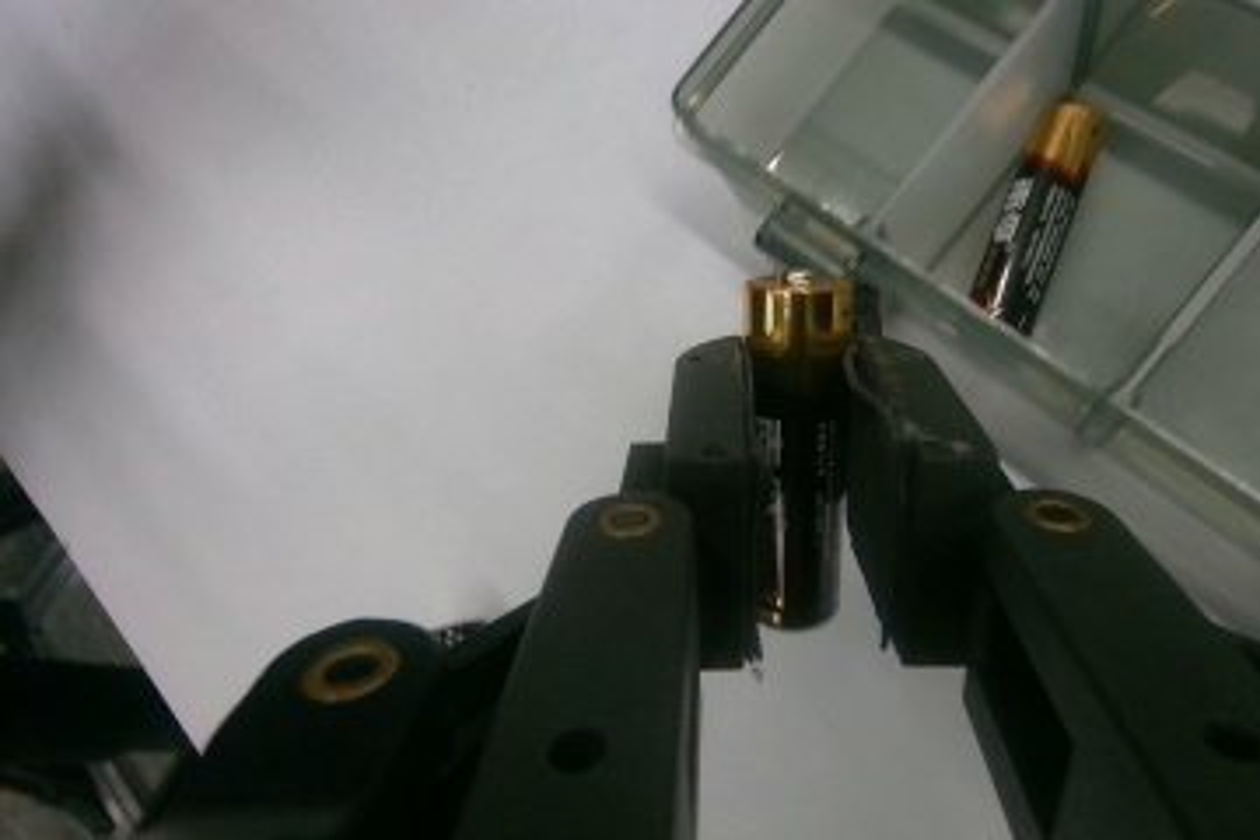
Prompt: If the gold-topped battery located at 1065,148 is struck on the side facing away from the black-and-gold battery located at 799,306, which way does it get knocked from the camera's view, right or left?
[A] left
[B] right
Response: A

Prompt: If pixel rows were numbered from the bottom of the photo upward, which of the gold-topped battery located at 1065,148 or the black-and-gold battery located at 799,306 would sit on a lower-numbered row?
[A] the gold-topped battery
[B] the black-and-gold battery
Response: B

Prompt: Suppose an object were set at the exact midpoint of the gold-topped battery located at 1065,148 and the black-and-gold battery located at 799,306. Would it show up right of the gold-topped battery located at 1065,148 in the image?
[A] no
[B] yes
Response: A

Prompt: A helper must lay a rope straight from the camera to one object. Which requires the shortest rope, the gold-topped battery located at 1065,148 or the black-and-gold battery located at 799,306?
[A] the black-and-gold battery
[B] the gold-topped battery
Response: A

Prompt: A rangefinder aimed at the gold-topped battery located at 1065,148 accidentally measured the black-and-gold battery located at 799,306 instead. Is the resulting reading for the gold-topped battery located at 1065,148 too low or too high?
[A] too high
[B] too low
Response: B

